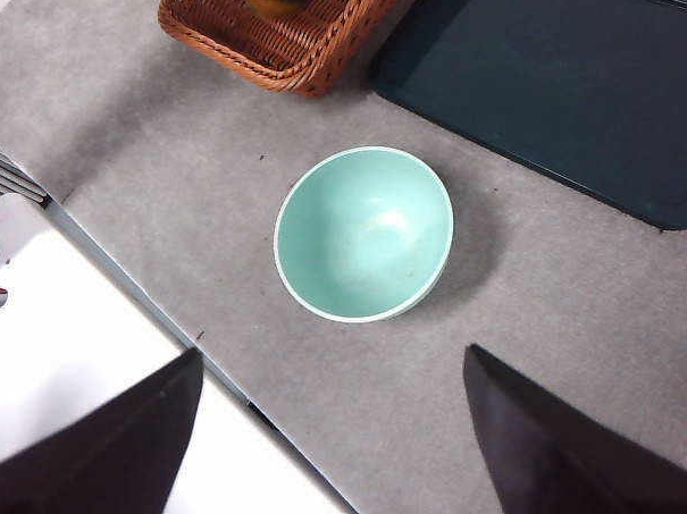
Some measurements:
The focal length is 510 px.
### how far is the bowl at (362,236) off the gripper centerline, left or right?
2.2 cm to the right

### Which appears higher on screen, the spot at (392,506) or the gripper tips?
the gripper tips

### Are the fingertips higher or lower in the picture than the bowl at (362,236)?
lower

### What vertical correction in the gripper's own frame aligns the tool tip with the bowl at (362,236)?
6.3 cm down

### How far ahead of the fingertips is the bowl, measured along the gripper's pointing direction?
around 25.2 cm

